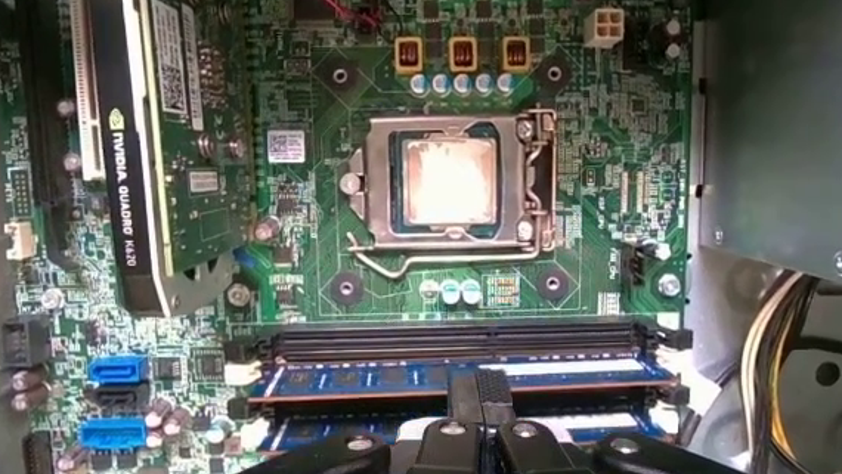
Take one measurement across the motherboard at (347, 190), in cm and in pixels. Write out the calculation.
Actual size ≈ 24.3 cm
Opposite edges: (6, 190), (686, 190)
Size in pixels = 686 − 6 = 680 px
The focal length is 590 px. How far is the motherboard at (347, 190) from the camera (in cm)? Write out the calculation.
Distance = focal length × actual size / size in pixels = 590 × 24.3 / 680 = 21.1 cm
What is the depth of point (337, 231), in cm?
21.0
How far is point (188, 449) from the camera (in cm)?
21.7
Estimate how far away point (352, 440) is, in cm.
11.6
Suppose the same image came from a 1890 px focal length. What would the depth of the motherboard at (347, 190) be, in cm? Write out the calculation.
Distance = focal length × actual size / size in pixels = 1890 × 24.3 / 680 = 67.5 cm
